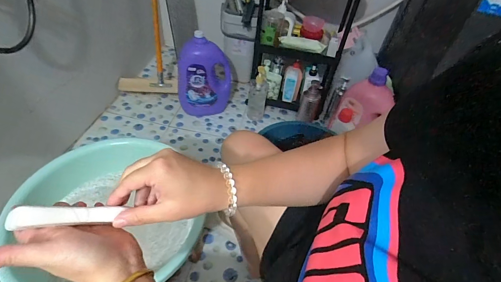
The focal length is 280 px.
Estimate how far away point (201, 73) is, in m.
1.171
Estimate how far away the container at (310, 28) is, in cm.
121.1
